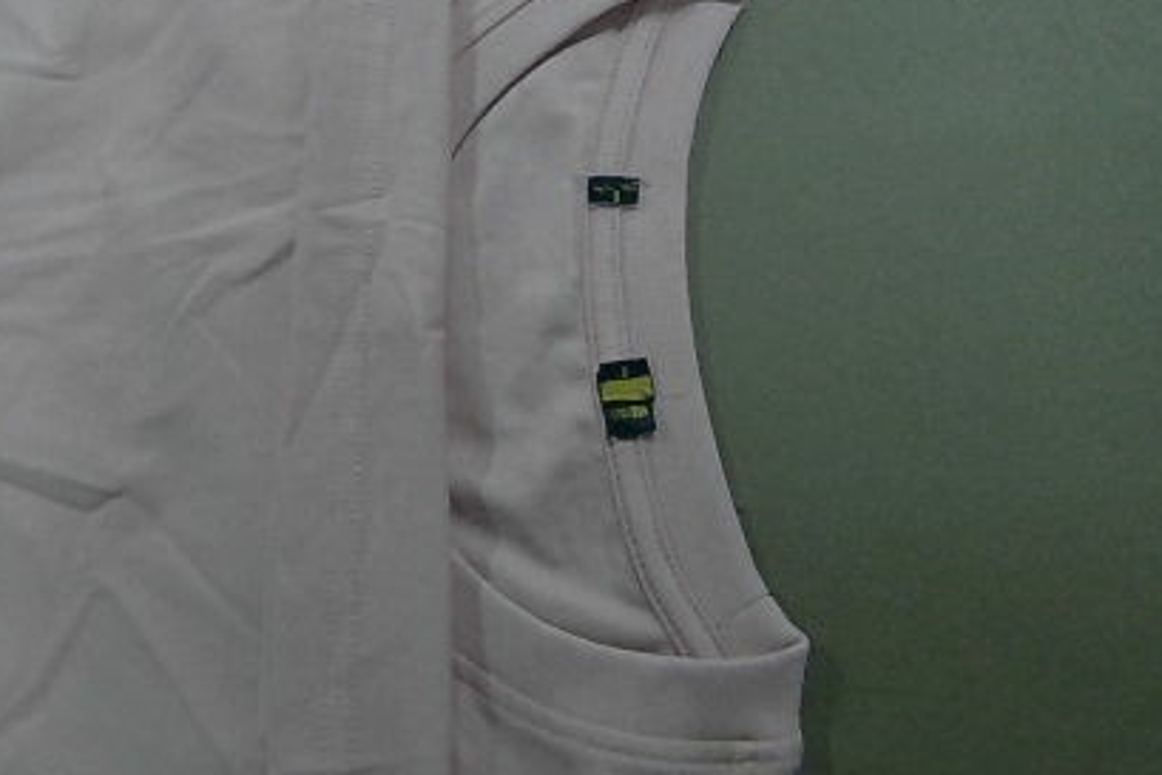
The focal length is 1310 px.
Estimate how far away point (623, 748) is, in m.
0.275
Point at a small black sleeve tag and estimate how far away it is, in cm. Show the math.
Pixel: (623, 384)
Endpoints: (622, 363), (634, 435)
Size in the image = sqrt((634 - 622)^2 + (435 - 363)^2) = 73 px
Physical size ≈ 1.7 cm
Distance from the camera = focal length * physical size / size in the image = 1310 * 1.7 / 73 = 30.5 cm
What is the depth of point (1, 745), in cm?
30.6
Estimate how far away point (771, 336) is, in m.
0.298
